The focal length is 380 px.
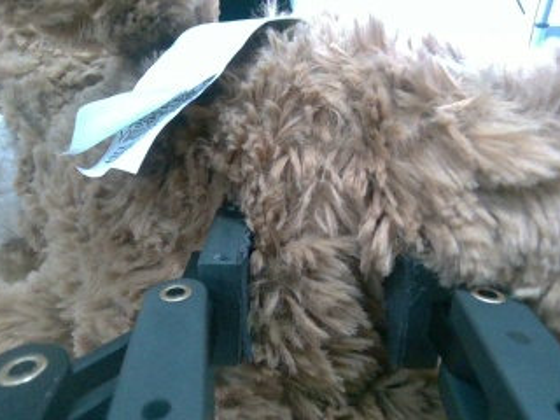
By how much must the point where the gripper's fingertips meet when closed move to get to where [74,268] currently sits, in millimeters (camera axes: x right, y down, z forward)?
(-69, 11, 1)

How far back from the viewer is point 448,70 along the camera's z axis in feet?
0.249

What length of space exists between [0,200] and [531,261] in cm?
16.7

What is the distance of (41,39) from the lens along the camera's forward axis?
0.458 feet

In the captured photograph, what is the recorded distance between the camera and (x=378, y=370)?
3.28 inches

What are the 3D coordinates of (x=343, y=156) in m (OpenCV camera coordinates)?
(0.013, -0.011, 0.079)

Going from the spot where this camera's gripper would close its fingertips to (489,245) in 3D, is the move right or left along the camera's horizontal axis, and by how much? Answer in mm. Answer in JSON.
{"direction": "right", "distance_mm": 30}

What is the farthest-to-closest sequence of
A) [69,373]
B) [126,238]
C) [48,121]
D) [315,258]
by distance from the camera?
1. [48,121]
2. [126,238]
3. [315,258]
4. [69,373]

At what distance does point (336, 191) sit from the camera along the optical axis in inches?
3.06

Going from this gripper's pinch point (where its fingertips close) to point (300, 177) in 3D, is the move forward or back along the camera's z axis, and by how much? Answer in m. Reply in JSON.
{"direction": "back", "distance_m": 0.033}

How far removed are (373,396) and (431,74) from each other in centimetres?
6.9

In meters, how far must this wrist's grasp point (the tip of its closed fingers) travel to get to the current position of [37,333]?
0.092

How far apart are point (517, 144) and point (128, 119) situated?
3.36 inches

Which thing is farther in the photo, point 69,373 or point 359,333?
point 359,333

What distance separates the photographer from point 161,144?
0.316 feet

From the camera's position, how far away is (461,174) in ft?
0.238

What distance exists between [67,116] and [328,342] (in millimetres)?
117

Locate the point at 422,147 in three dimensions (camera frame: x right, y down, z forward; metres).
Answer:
(0.028, -0.012, 0.075)

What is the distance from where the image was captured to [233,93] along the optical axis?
8.8cm

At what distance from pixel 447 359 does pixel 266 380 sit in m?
0.037

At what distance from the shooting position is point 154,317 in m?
0.063

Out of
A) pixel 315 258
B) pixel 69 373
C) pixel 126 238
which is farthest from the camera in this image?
pixel 126 238

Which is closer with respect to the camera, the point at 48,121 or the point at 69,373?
the point at 69,373

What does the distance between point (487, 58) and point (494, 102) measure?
1.1 centimetres

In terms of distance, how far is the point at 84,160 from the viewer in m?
0.108

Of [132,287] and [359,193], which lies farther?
[132,287]

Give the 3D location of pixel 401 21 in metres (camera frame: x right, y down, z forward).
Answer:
(0.027, -0.041, 0.083)
